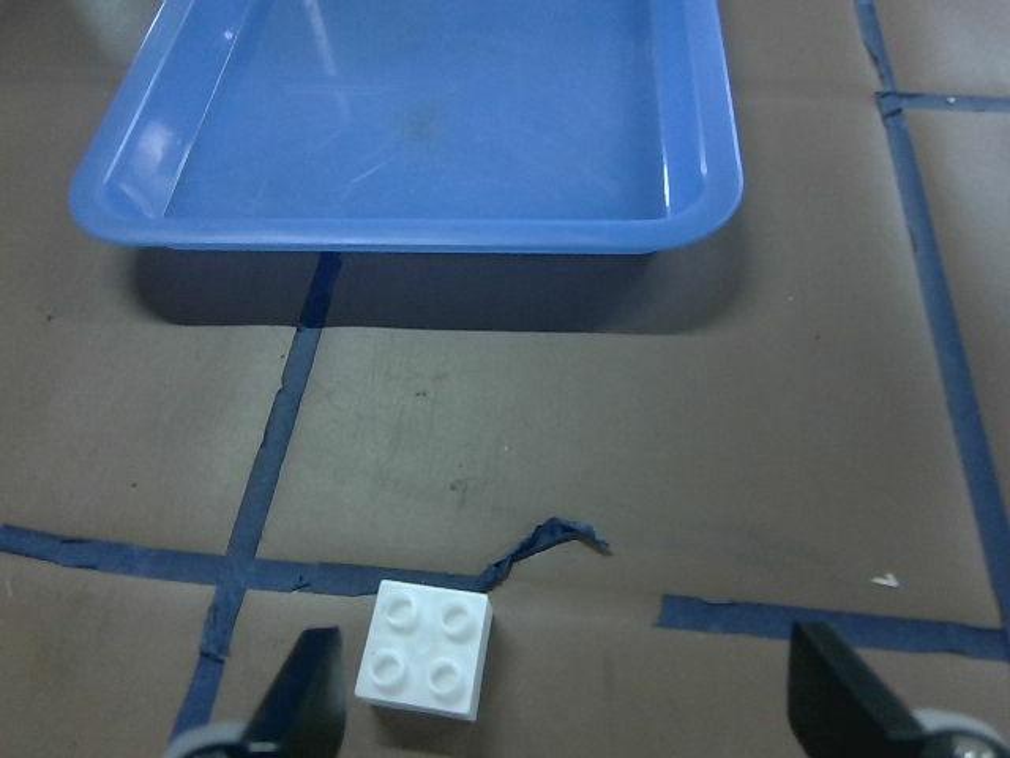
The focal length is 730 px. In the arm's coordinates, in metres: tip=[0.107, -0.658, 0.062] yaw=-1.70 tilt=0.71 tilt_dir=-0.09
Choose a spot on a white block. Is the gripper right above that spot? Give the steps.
White block: pixel (426, 648)
Where the gripper would land: (559, 699)
Offset right in the image ~ -0.036 m
Offset up in the image ~ 0.010 m
Image right, in the arm's axes = (cos(yaw), sin(yaw)) = (cos(-1.70), sin(-1.70)) = (-0.129, -0.992)
Image up, in the arm's axes = (-sin(yaw), cos(yaw)) = (0.992, -0.129)
Move = offset right * image right + offset up * image up = -0.036 * (-0.129, -0.992) + 0.010 * (0.992, -0.129) = (0.015, 0.034) m
Goal = tip + move = (0.107, -0.658) + (0.015, 0.034) = (0.122, -0.624) m
Distance to move = sqrt(0.015**2 + 0.034**2) = 0.037 m
Lined up (within 0.02 m)? 0.037 >= 0.02, so no
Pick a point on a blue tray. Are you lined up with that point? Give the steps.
Blue tray: pixel (272, 125)
Where the gripper would land: (559, 699)
Offset right in the image ~ -0.122 m
Offset up in the image ~ 0.255 m
Image right, in the arm's axes = (cos(yaw), sin(yaw)) = (cos(-1.70), sin(-1.70)) = (-0.129, -0.992)
Image up, in the arm's axes = (-sin(yaw), cos(yaw)) = (0.992, -0.129)
Move = offset right * image right + offset up * image up = -0.122 * (-0.129, -0.992) + 0.255 * (0.992, -0.129) = (0.269, 0.088) m
Goal = tip + move = (0.107, -0.658) + (0.269, 0.088) = (0.376, -0.570) m
Distance to move = sqrt(0.269**2 + 0.088**2) = 0.283 m
Lined up (within 0.02 m)? 0.283 >= 0.02, so no
